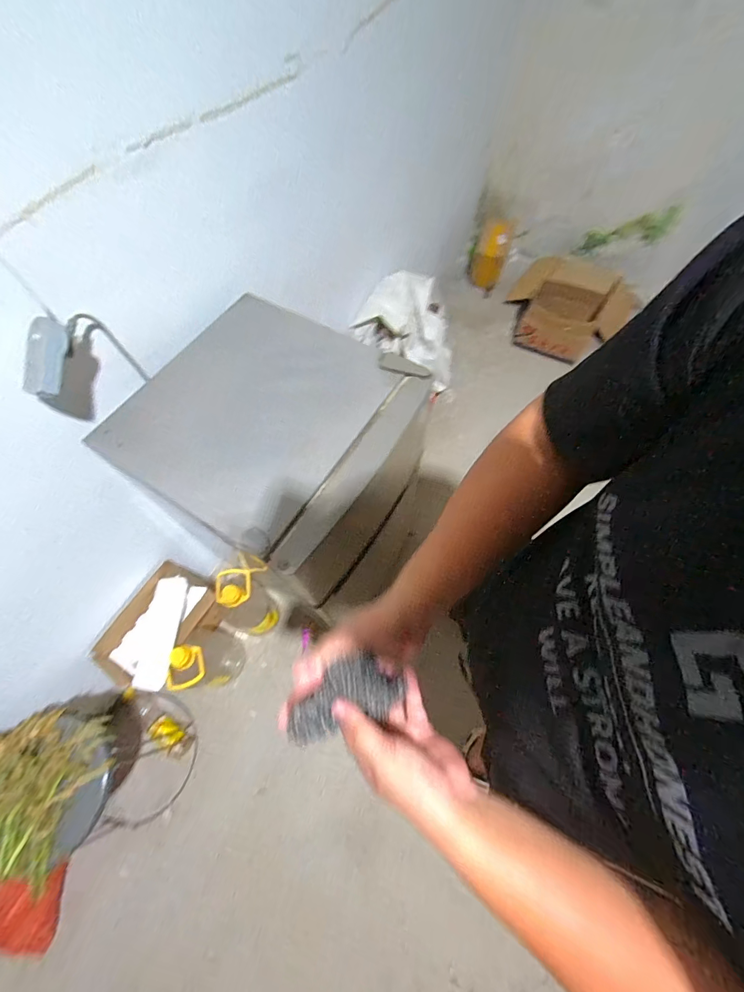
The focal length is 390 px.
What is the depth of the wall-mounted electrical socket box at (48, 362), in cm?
58.6
